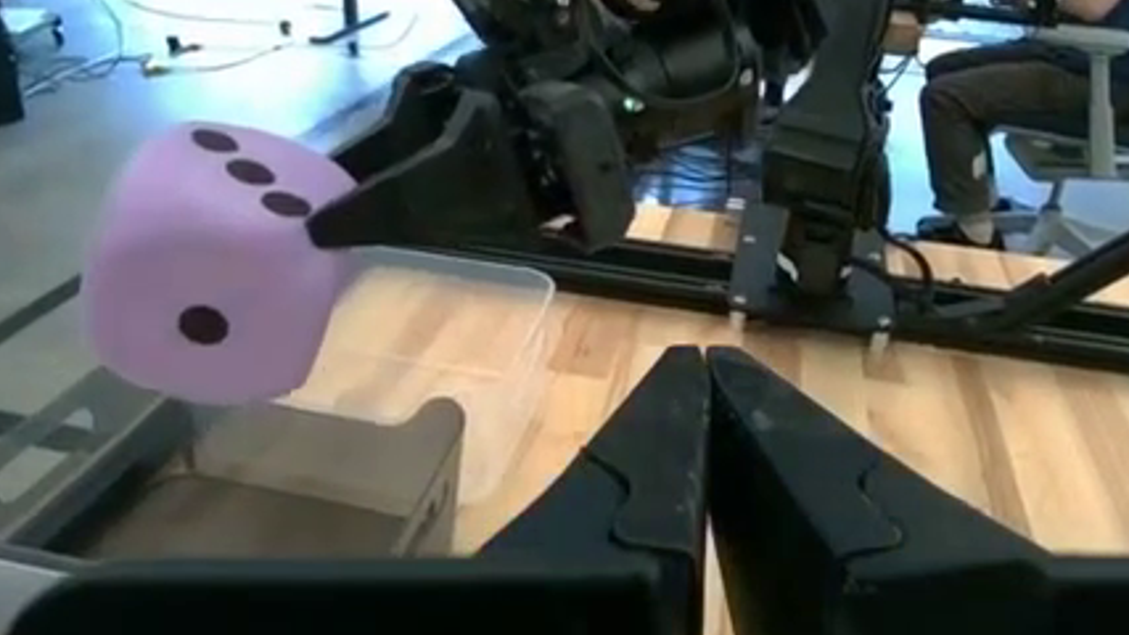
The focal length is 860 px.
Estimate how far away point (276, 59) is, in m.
4.133
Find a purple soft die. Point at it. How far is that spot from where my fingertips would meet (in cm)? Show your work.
Where the fingertips would meet: at (714, 388), depth ≈ 11.0 cm
Purple soft die: at (215, 284), depth ≈ 28.7 cm
Ahead = object depth − fingertip depth = 28.7 − 11.0 = 17.7 cm
Right of the fingertips ≈ -15.1 cm
Down from the fingertips ≈ -0.4 cm
Straight-line distance = √(ahead² + right² + down²) = √(17.7² + (-15.1)² + (-0.4)²) = 23.3 cm
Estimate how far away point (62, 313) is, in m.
2.140
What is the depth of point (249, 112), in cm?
350.6
